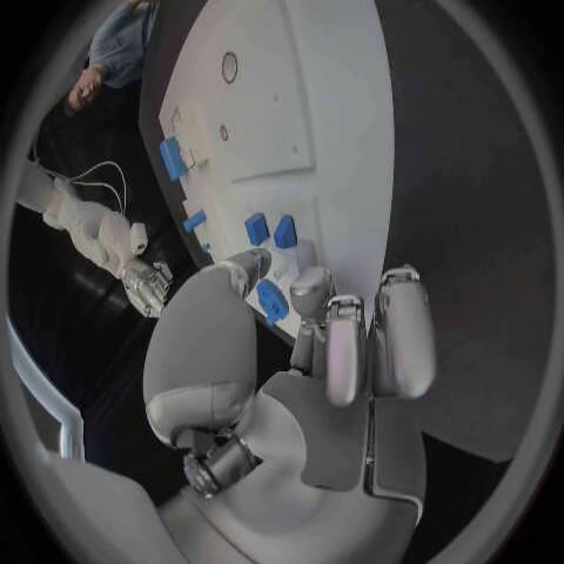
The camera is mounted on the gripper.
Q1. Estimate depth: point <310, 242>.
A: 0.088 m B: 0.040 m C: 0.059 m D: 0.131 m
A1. D

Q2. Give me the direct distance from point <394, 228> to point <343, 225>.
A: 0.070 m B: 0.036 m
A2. B

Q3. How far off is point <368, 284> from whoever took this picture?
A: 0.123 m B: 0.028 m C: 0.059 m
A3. A

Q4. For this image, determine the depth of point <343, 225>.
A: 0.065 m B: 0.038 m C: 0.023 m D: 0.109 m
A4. D

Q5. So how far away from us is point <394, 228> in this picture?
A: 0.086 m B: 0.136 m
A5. A

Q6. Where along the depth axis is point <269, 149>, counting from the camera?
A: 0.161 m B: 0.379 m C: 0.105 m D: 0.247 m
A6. C

